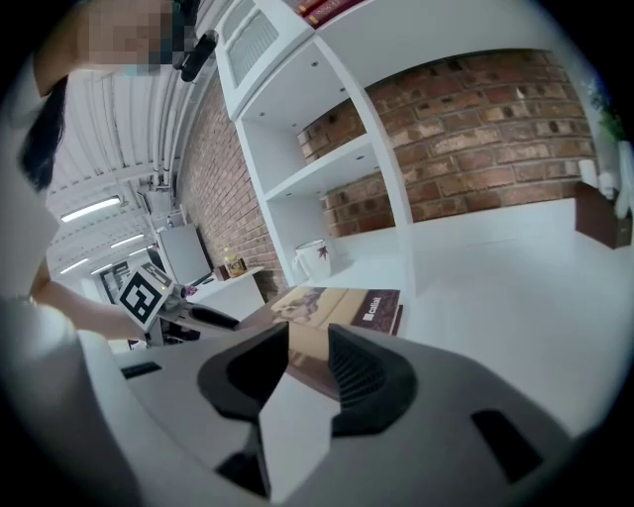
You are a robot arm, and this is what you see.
In this image, the depth of the spot at [223, 293] is roughly 782 millimeters.
The camera is separated from the spot at [278, 177] by 374 millimeters.
Between the spot at [254, 254] and the spot at [172, 266], the object deeper in the scene is the spot at [172, 266].
Relative to the camera, the spot at [435, 156] sits at a depth of 308 millimeters.
The distance from the camera to the spot at [362, 338] comes out to 82 millimeters.
Seen from the camera, the spot at [225, 123] lies at a depth of 784 millimeters.
